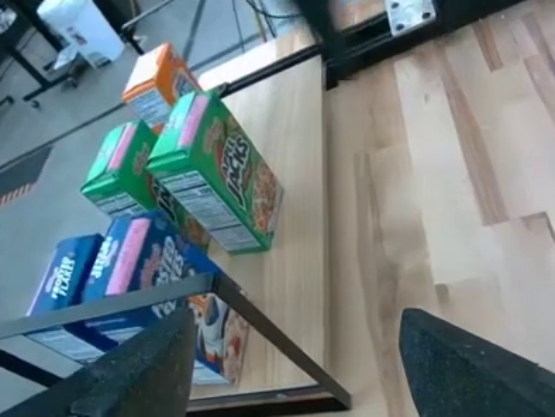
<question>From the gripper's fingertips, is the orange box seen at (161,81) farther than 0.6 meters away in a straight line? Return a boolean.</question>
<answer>false</answer>
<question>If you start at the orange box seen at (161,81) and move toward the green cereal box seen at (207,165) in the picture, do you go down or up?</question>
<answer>down</answer>
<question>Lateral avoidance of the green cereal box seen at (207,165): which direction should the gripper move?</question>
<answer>right</answer>
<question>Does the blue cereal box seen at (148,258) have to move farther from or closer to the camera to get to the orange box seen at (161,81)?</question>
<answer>farther</answer>
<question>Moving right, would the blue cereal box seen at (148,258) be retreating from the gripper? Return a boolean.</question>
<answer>false</answer>
